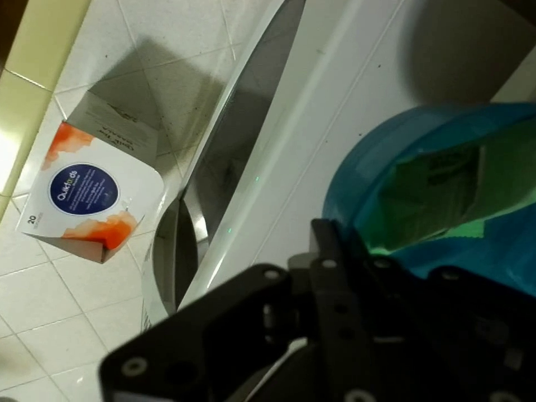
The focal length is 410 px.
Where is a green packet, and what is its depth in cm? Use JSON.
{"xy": [460, 184], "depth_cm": 14.9}
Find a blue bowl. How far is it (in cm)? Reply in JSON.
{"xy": [527, 246], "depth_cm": 19.4}
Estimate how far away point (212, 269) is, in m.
0.329
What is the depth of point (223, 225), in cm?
32.8
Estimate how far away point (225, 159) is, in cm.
55.4
